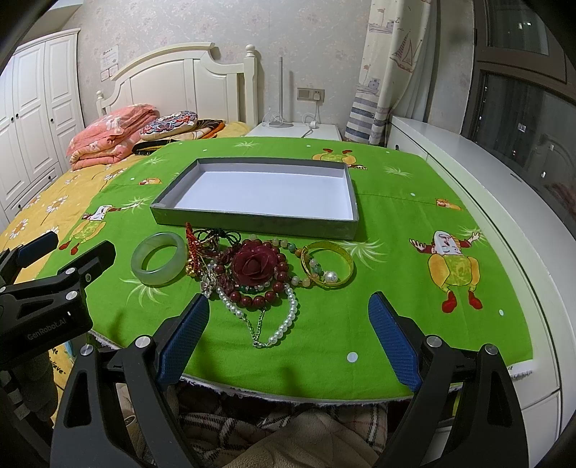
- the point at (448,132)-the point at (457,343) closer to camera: point at (457,343)
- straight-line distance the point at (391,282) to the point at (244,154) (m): 0.43
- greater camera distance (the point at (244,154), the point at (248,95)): point at (248,95)
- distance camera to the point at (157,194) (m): 0.36
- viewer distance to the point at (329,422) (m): 0.22
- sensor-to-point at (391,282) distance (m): 0.23
